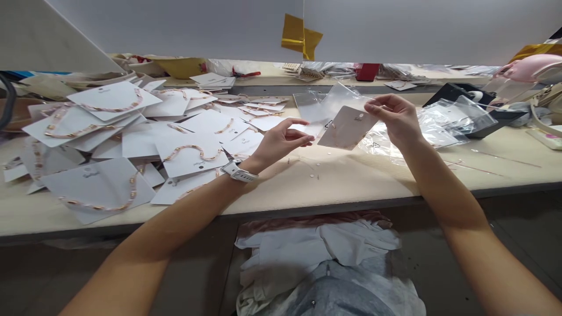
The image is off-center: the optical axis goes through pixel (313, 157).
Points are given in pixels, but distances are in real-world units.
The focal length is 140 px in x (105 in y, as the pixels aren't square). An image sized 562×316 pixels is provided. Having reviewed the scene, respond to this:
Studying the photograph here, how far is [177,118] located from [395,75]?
833 mm

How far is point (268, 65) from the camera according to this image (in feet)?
2.317

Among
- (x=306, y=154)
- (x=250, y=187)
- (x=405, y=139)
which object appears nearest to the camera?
(x=405, y=139)

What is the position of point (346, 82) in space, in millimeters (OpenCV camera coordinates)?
(149, -450, 628)

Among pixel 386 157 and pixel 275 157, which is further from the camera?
pixel 386 157

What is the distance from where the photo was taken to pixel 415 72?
72.6 cm

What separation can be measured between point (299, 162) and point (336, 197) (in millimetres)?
114

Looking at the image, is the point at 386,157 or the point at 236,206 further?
the point at 386,157

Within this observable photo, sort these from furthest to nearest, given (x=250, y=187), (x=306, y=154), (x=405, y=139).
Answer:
1. (x=306, y=154)
2. (x=250, y=187)
3. (x=405, y=139)

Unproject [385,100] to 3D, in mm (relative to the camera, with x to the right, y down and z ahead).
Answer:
(115, -120, 221)

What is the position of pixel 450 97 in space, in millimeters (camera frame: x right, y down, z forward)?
(381, -219, 385)

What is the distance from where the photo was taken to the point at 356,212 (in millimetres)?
387

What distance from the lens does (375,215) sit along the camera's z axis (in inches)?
15.25

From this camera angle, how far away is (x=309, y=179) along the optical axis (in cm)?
26.5

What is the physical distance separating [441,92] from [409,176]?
38.4 centimetres

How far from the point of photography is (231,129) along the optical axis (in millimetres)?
316

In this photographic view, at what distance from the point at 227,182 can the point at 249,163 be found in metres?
0.046

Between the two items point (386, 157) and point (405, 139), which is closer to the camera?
point (405, 139)

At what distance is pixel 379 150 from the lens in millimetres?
324

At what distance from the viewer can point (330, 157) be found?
306 mm

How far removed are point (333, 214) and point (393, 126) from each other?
0.339 m

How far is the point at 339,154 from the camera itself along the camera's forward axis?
31.6cm

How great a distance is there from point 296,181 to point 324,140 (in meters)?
0.116
